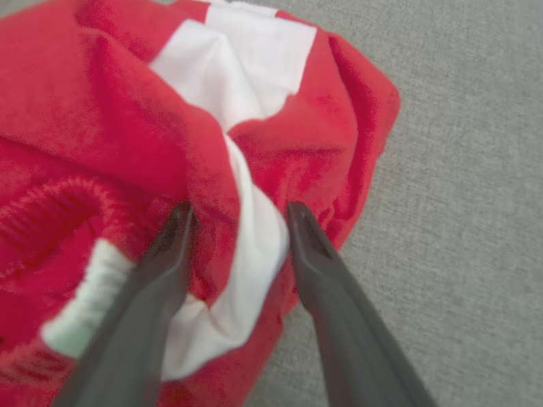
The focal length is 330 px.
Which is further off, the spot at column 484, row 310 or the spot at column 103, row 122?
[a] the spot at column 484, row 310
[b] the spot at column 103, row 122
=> [a]
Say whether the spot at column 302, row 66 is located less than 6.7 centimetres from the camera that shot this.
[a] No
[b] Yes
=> [a]
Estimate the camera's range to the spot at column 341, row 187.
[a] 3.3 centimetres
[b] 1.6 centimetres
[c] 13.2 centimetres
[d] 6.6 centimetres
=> [c]
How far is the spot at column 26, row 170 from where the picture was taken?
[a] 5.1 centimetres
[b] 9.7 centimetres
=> [b]
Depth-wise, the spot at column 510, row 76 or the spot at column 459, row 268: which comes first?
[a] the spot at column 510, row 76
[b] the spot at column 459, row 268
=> [b]
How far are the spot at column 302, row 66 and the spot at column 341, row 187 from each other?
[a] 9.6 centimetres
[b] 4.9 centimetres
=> [b]
